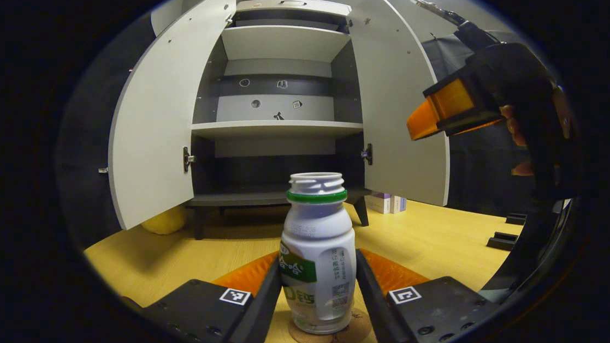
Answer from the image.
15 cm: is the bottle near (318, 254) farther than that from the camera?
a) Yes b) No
b)
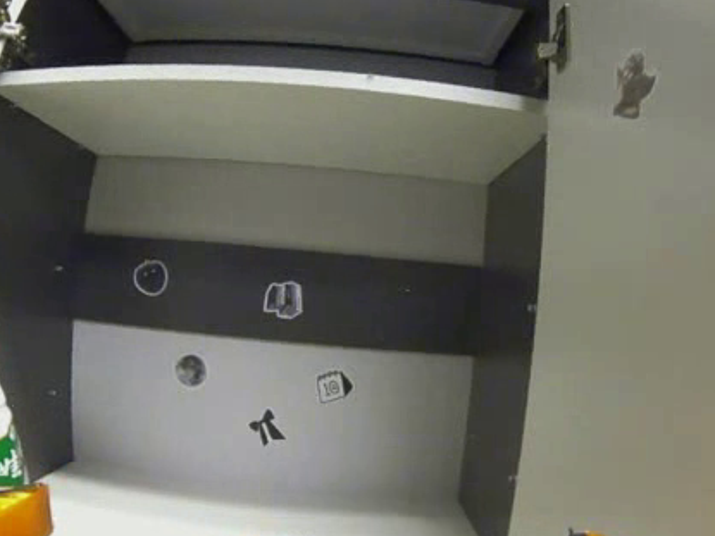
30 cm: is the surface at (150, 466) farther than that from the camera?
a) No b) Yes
b)
